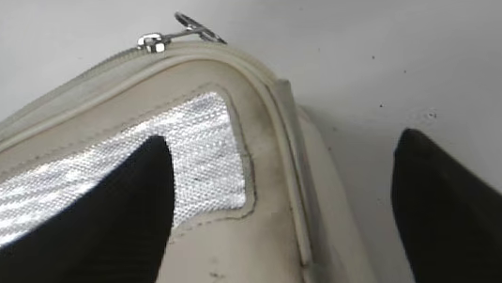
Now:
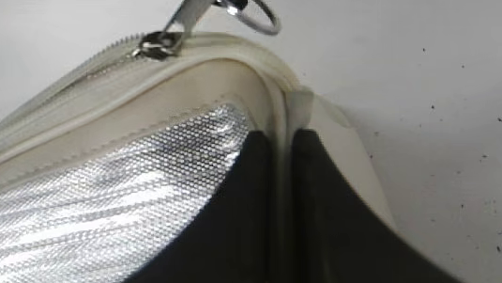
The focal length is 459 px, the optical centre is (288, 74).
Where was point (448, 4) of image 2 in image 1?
[391, 20]
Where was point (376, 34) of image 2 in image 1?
[333, 45]
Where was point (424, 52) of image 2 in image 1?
[372, 60]
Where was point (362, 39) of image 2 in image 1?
[321, 48]
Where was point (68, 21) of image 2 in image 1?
[53, 32]
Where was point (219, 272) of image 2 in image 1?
on the gripper
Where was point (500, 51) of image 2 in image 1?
[433, 59]
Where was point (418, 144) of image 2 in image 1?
[367, 137]
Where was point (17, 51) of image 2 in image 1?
[3, 59]
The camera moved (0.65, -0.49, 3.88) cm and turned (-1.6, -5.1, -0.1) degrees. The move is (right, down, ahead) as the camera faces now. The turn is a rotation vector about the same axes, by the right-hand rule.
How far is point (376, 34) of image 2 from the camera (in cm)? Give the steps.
Same point in image 1: (333, 45)
Lens distortion: small
With the camera's turn undone = (333, 45) rotated by (1.6, 5.1, 0.1) degrees = (375, 32)
Disparity in y = 32 - 34 = -2 px, too small to triangulate
Depth by eye ≈ 24.0 cm
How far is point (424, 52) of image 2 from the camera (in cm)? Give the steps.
Same point in image 1: (372, 60)
Lens distortion: small
With the camera's turn undone = (372, 60) rotated by (1.6, 5.1, 0.1) degrees = (415, 47)
Disparity in x = 415 - 424 = -9 px, too small to triangulate
Depth by eye ≈ 23.2 cm
